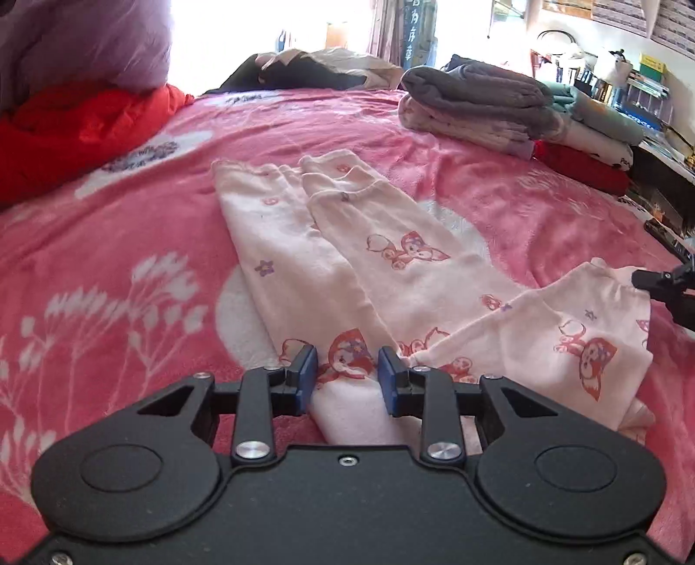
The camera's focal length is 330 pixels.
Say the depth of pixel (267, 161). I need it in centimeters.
Maybe 32.5 cm.
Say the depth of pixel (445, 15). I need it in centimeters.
Maybe 148.4 cm.
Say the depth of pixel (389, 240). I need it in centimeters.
Maybe 23.1 cm.
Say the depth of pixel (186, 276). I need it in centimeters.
Maybe 18.4 cm.
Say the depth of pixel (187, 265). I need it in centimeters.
Maybe 19.1 cm.
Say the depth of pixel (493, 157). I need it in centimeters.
Maybe 43.8 cm.
